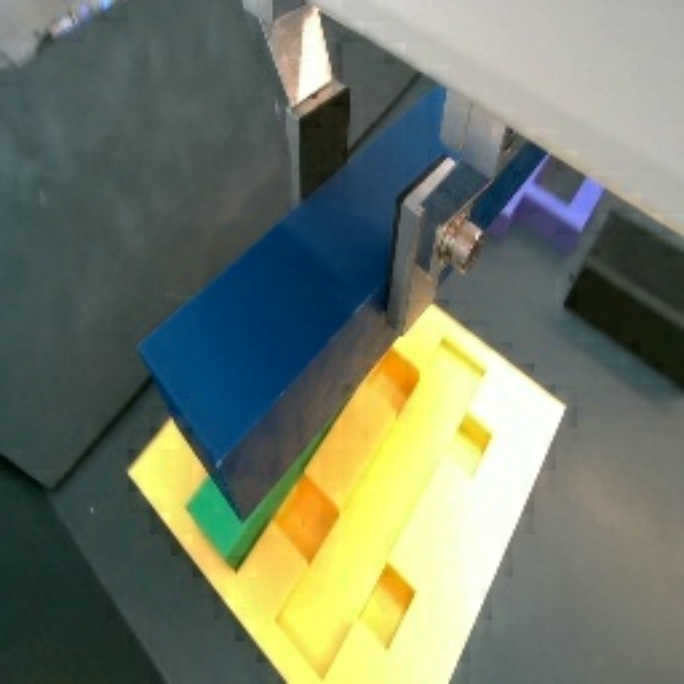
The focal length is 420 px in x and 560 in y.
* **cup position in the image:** No cup in view
* **viewer distance to the point at (404, 546):** 0.275 metres
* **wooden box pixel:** Not in view
* **the point at (663, 458) range from camera:** 0.349 metres
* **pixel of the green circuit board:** Not in frame
